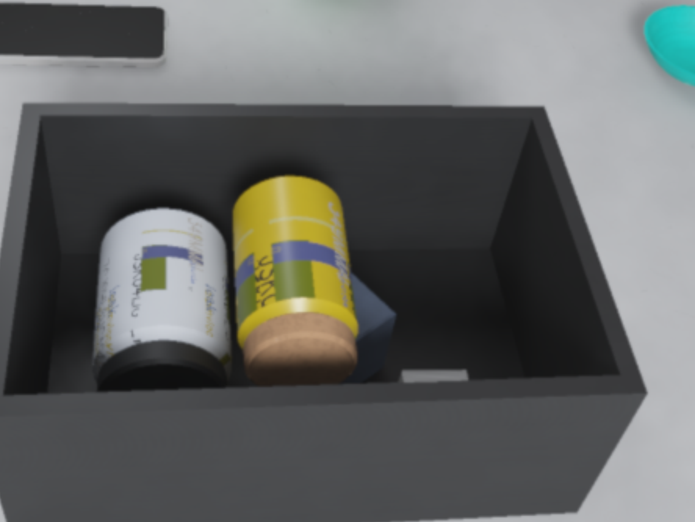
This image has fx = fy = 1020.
Question: Report the depth value at the phone at (71, 35). (in m) Round it. Answer in JSON.
Answer: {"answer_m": 0.77}

Question: What's the camera depth reading for the jar at (162, 306) (m)? Round it. Answer in JSON.
Answer: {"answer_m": 0.51}

Question: distance from the spot at (542, 474) to the phone at (71, 35) (m)? Round it. Answer in JSON.
Answer: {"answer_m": 0.49}

Question: For the spot at (423, 138) and the spot at (18, 226), whose distance to the camera is larger? Answer in JSON.
Answer: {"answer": "spot at (423, 138)"}

Question: Please report the distance between the lens and the spot at (470, 97). (in m) Round it. Answer in JSON.
Answer: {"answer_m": 0.79}

